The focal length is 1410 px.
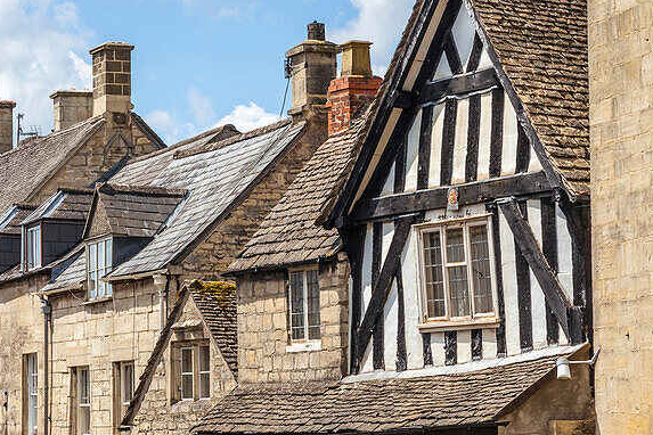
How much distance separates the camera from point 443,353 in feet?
63.7

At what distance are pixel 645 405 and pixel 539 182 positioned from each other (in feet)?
11.7

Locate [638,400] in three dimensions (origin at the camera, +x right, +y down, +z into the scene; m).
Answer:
(3.45, 2.02, 15.68)

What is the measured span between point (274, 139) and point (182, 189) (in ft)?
8.68

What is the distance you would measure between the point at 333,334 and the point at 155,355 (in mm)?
4664

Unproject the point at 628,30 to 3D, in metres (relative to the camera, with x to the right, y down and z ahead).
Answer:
(3.36, -2.08, 16.06)

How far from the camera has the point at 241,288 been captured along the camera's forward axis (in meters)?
23.4

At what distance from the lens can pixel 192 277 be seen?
25.6m

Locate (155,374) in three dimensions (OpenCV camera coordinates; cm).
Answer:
(-304, 279, 2495)

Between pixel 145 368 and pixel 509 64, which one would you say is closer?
pixel 509 64

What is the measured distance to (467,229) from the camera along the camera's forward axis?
19.2 meters

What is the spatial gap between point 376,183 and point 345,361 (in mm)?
2737

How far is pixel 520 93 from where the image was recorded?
712 inches

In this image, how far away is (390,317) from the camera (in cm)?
2040

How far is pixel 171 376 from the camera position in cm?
2457

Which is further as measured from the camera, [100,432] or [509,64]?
[100,432]

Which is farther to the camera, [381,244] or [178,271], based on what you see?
[178,271]

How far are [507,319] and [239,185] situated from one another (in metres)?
9.96

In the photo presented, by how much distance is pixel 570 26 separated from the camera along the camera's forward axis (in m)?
19.9

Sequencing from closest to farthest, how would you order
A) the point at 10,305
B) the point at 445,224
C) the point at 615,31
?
the point at 615,31 → the point at 445,224 → the point at 10,305

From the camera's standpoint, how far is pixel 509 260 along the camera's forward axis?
18511 mm

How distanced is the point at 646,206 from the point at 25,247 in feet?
62.6

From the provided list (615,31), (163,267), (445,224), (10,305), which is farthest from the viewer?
(10,305)
